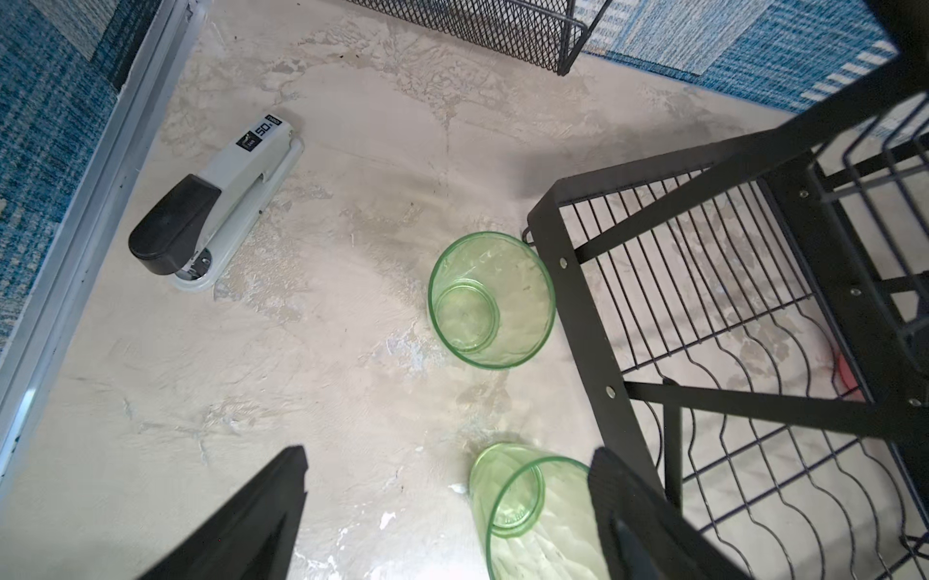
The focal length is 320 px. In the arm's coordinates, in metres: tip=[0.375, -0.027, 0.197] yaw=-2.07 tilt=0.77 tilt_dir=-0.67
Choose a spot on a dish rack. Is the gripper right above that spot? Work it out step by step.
Dish rack: pixel (737, 258)
Going straight down, the gripper lands at: (412, 413)
Offset right in the picture ≈ 0.334 m
Offset up in the picture ≈ 0.140 m
Picture right, in the arm's axes = (cos(yaw), sin(yaw)) = (cos(-2.07), sin(-2.07)) = (-0.479, -0.878)
Picture up, in the arm's axes = (-sin(yaw), cos(yaw)) = (0.878, -0.479)
Move = offset right × picture right + offset up × picture up = 0.334 × (-0.479, -0.878) + 0.140 × (0.878, -0.479) = (-0.037, -0.360) m
Goal = tip + move = (0.375, -0.027) + (-0.037, -0.360) = (0.338, -0.387) m
Distance to move = √((-0.037)² + (-0.360)²) = 0.362 m
Lined up (within 0.02 m)? 0.362 ≥ 0.02, so no
